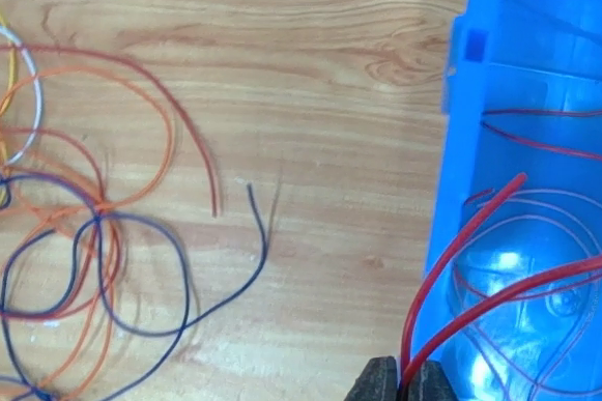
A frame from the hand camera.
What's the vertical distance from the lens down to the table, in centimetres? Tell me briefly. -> The lens's height over the table is 34.6 cm.
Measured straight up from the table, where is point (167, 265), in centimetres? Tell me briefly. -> Point (167, 265) is 0.0 cm above the table.
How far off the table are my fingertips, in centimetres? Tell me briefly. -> The fingertips are 19.9 cm off the table.
